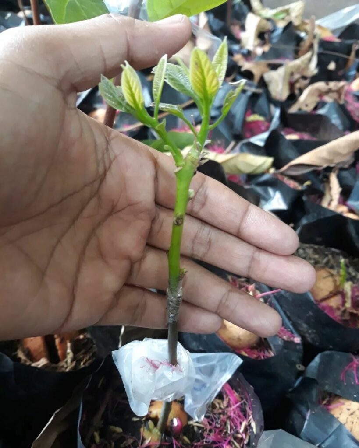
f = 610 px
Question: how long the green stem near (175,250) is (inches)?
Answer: About 6.8 in.

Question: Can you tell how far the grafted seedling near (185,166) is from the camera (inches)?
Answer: Roughly 11.9 in.

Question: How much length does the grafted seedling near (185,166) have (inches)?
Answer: I'd say 7.4 in.

